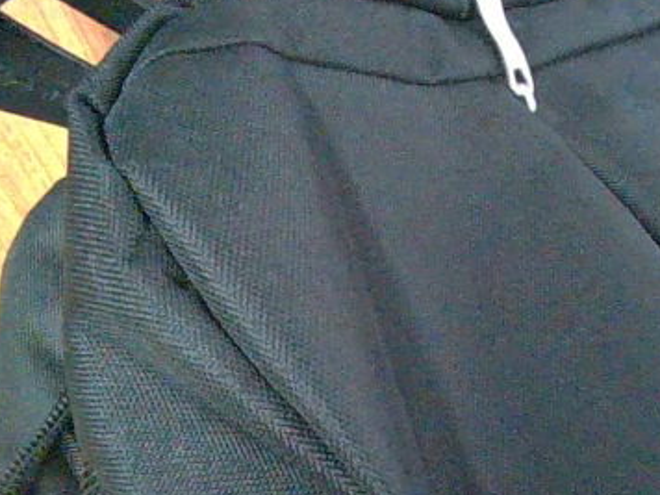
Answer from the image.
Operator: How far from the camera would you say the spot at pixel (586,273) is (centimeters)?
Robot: Approximately 17.0 cm.
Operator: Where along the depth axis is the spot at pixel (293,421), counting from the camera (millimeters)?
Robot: Estimated at 98 mm.
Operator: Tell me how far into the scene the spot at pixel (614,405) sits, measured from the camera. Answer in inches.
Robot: It's roughly 6.1 in from the lens.
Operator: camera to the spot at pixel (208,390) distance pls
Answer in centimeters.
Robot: Close to 10.1 cm.
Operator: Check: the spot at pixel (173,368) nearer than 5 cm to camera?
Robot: No.
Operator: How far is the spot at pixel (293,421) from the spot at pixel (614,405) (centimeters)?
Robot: It's about 9.1 cm.
